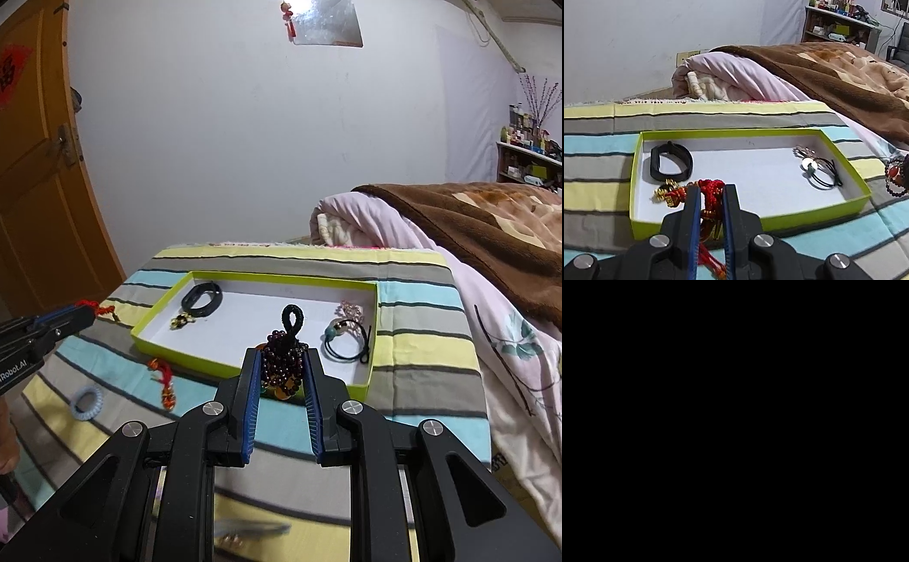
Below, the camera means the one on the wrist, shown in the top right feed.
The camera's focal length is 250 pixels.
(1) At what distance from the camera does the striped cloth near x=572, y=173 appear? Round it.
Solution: 10 inches
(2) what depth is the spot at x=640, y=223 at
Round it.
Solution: 8 inches
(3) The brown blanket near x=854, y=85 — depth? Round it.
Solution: 28 inches
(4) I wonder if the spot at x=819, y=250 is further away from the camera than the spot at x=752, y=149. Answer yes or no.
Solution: No
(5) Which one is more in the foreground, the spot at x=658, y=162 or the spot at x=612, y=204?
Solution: The spot at x=612, y=204
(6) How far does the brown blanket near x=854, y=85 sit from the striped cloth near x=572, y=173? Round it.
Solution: 31 inches
